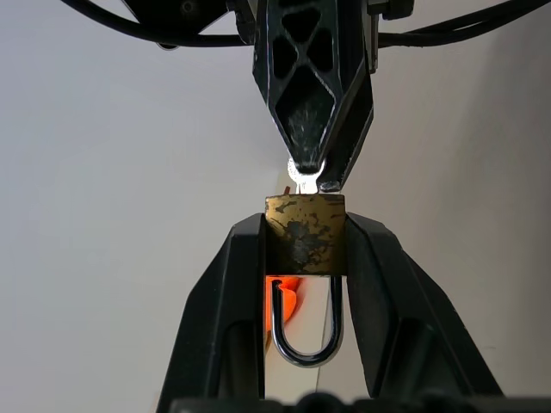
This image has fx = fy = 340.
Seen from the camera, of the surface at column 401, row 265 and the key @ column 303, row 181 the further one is the key @ column 303, row 181.
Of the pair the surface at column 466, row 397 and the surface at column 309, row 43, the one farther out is the surface at column 309, row 43.
